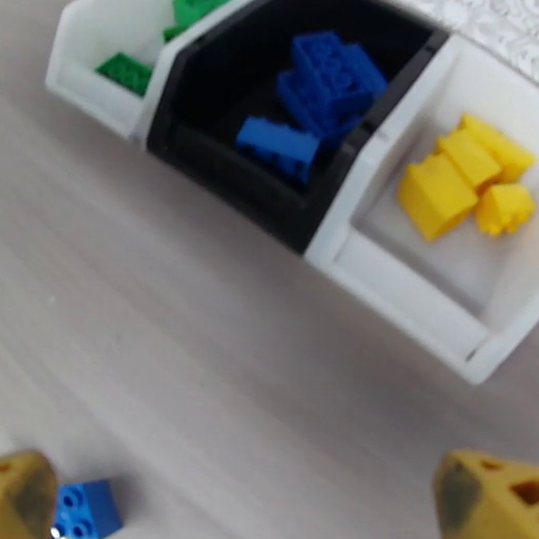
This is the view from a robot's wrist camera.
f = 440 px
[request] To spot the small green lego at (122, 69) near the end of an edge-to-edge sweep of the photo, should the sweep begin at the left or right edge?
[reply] Right
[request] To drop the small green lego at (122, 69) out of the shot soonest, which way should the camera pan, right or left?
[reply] Right
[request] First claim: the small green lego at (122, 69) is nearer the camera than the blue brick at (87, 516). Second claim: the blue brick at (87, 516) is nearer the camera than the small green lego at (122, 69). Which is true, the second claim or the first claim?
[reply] The second claim
